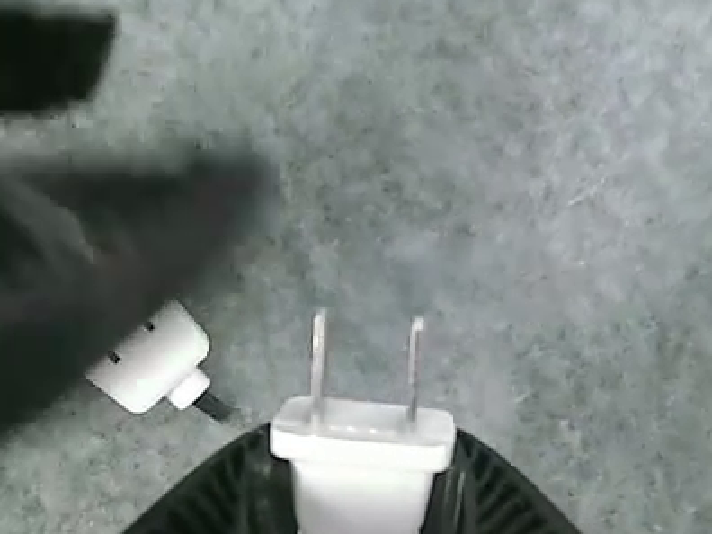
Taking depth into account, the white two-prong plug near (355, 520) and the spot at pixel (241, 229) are 13.5 centimeters apart.
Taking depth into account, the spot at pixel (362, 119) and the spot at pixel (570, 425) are 11.8 centimeters apart.
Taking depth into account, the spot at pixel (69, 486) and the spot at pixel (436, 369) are 11.4 centimeters apart.
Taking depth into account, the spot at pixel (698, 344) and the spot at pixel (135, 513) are 18.7 centimeters apart.
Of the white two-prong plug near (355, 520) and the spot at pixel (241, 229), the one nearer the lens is the white two-prong plug near (355, 520).
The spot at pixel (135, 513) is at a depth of 24.1 centimeters.
